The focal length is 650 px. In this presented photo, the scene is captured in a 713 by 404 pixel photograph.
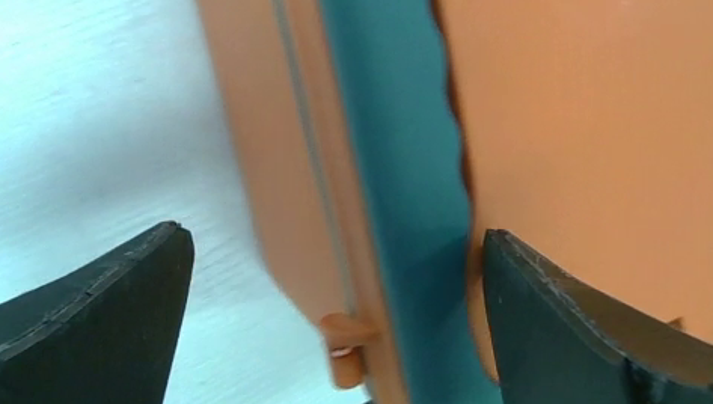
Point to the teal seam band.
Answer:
(383, 112)

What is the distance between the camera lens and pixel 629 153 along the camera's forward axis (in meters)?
0.165

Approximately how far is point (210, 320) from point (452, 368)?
6.32 inches

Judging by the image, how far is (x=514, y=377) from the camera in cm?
11.9

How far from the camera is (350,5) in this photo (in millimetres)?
132

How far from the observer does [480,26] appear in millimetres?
142

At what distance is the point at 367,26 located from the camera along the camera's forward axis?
0.133 m

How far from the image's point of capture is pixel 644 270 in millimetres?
174

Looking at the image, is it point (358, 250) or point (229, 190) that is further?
point (229, 190)

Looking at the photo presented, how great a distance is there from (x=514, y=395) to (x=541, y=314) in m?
0.025

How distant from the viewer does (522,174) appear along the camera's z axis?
0.502ft

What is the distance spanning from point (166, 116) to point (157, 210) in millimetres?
39

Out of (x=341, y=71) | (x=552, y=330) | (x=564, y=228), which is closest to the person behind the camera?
(x=552, y=330)

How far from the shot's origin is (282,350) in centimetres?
30.6

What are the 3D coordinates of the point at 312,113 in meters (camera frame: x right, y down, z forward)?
(-0.011, -0.021, 0.155)

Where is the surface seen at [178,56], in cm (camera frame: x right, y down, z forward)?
(-7.4, -6.0, 26.6)

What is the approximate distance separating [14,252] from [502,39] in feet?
0.681
